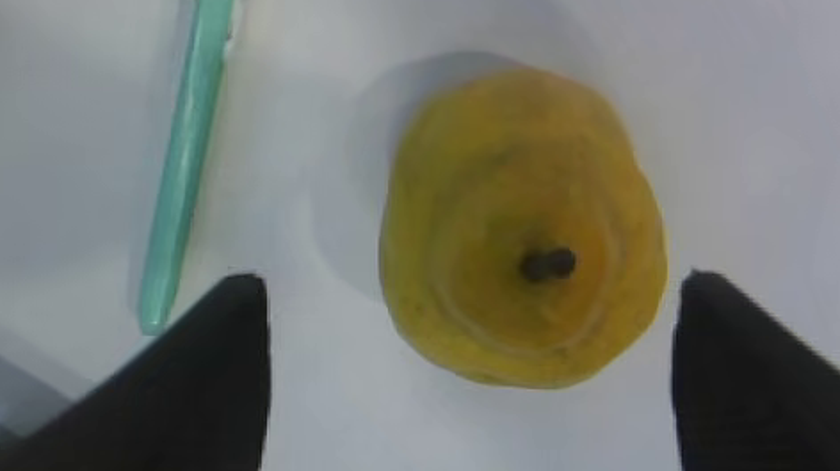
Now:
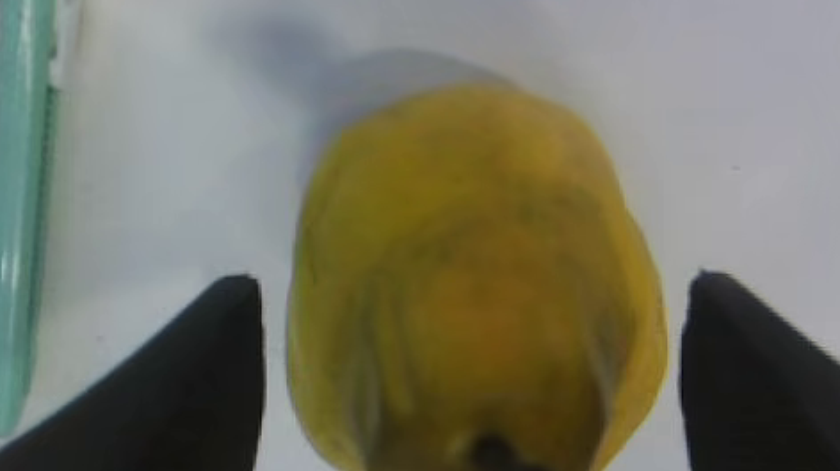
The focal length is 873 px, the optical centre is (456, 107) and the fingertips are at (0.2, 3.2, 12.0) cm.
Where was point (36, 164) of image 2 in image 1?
[206, 117]
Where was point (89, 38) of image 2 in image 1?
[252, 28]
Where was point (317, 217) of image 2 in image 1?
[410, 153]
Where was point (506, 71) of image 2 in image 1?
[549, 68]
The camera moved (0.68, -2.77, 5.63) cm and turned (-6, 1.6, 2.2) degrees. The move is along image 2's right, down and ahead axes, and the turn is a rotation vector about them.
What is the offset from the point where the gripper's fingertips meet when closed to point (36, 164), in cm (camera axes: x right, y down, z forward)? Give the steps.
Match in image 1: (206, 117)
Lens distortion: small
Corrected for the turn = (206, 117) rotated by (6, -1.6, -2.2) degrees = (177, 35)
Parallax in x = 177 - 36 = 141 px
Pixels from centre = 177 - 456 = -279 px
Depth = (focal length * move right - pixels from centre * move ahead) / parallax = (873 * 0.68 - (-279) * 5.63) / 141 = (593.64 - (-1570.77)) / 141 = 2164.41 / 141 = 15.4 cm
Right of the camera = (x - centre x) * depth / focal length = (36 - 456) * 15.4 / 873 = -7.4 cm
Down from the camera = (y - centre y) * depth / focal length = (164 - 107) * 15.4 / 873 = 1.0 cm
From the fingertips = (right, down, depth) - fingertips = (-7.4, 1.0, 15.4) - (0.2, 3.2, 12.0) = (-7.6, -2.2, 3.4) cm
Between the fingers? no
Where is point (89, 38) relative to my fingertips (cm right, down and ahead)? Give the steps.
Match in image 1: (252, 28)
Lens distortion: small
Corrected for the turn = (252, 28) rotated by (6, -1.6, -2.2) degrees = (218, -58)
Parallax in x = 218 - 89 = 129 px
Pixels from centre = 218 - 456 = -238 px
Depth = (focal length * move right - pixels from centre * move ahead) / parallax = (873 * 0.68 - (-238) * 5.63) / 129 = (593.64 - (-1339.94)) / 129 = 1933.58 / 129 = 15.0 cm
Right of the camera = (x - centre x) * depth / focal length = (89 - 456) * 15.0 / 873 = -6.3 cm
Down from the camera = (y - centre y) * depth / focal length = (38 - 107) * 15.0 / 873 = -1.2 cm
From the fingertips = (right, down, depth) - fingertips = (-6.3, -1.2, 15.0) - (0.2, 3.2, 12.0) = (-6.5, -4.4, 3.0) cm
Between the fingers? no
